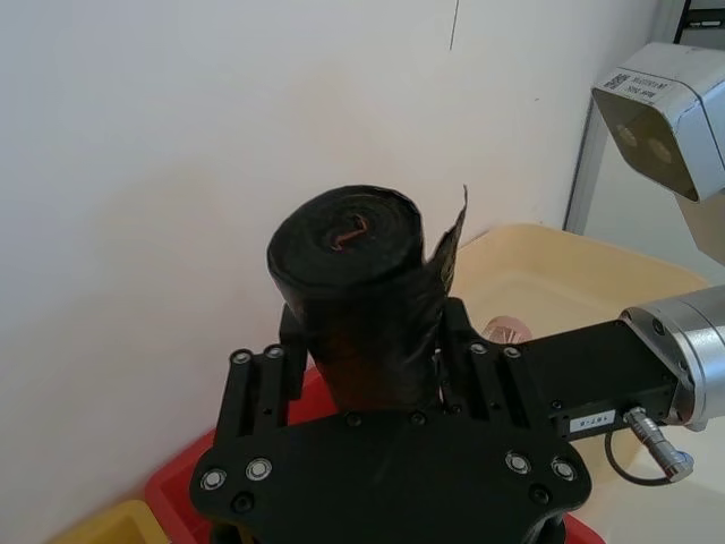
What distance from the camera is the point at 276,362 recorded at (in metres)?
0.15

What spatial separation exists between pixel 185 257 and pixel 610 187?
0.76 m

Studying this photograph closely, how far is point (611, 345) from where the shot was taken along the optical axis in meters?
0.20

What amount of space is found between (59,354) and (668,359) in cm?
29.5

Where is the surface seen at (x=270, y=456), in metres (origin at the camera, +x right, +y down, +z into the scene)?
(-0.022, 0.044, 0.106)

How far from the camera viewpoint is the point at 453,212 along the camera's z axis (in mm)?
524

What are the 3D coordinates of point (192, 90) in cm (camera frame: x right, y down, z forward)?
(-9.2, -10.0, 24.2)

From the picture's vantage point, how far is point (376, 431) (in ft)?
0.36

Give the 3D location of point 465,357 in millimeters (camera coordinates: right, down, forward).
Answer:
(34, 28, 148)

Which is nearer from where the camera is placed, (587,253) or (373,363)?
(373,363)

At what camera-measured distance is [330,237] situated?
0.13 meters

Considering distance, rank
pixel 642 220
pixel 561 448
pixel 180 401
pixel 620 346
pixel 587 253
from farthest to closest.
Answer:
pixel 642 220 → pixel 587 253 → pixel 180 401 → pixel 620 346 → pixel 561 448

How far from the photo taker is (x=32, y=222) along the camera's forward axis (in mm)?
207

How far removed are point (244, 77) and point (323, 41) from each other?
67 mm

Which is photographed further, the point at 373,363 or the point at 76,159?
the point at 76,159

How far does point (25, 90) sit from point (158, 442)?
0.724ft

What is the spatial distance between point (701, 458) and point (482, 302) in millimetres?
286

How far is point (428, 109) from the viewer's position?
413 mm

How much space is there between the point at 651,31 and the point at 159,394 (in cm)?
100.3

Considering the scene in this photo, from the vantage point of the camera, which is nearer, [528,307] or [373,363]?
[373,363]

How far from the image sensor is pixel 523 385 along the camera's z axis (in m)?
0.13

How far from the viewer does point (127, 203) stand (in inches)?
9.34

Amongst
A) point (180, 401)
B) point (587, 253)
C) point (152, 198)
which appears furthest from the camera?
point (587, 253)
